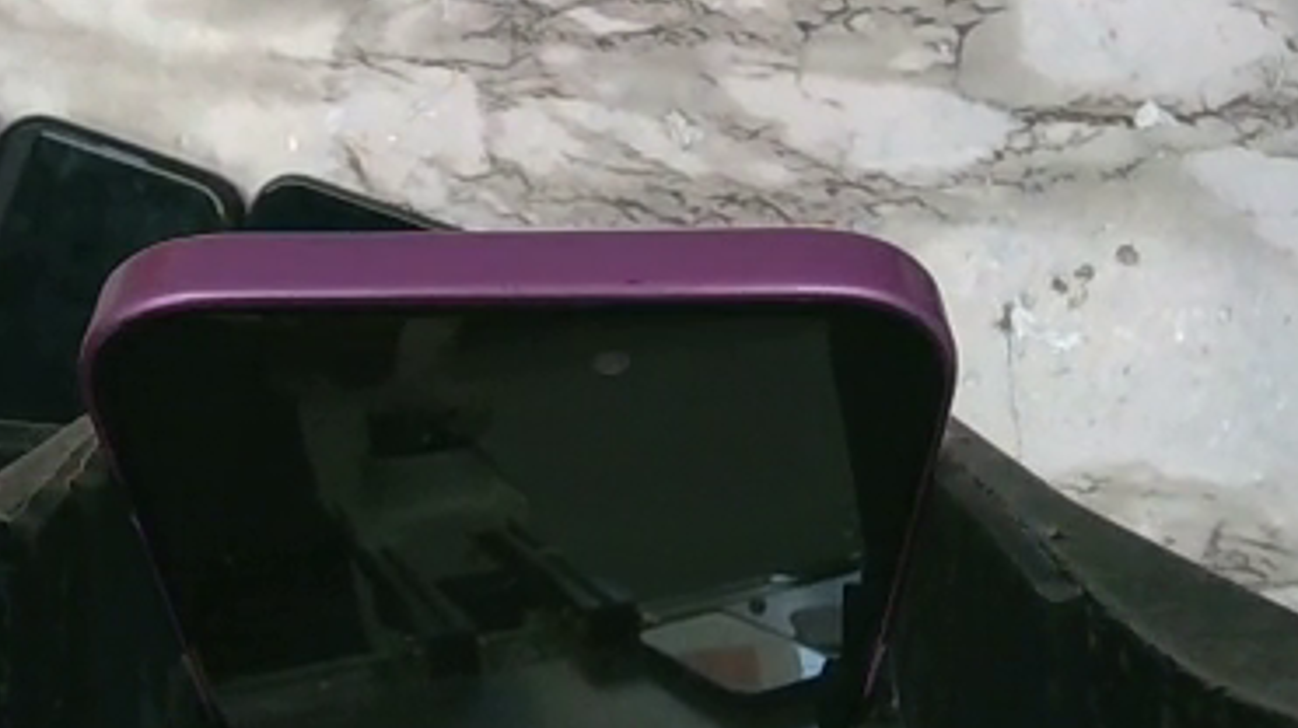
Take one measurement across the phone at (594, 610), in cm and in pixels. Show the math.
Actual size ~ 6.8 cm
Endpoints: (173, 610), (886, 610)
Apparent size = 886 - 173 = 713 px
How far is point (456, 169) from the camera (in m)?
0.38
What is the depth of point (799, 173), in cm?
36.9
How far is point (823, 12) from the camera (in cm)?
37.1
